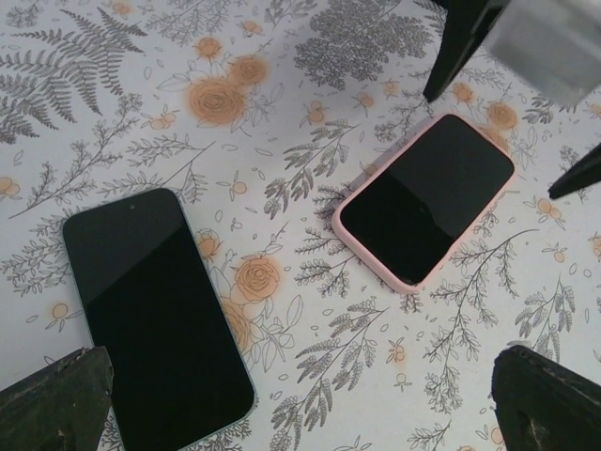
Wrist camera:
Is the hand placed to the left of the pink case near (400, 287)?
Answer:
yes
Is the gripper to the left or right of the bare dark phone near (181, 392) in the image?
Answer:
right
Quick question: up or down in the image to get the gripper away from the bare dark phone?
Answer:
up
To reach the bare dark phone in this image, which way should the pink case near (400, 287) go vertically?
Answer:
down
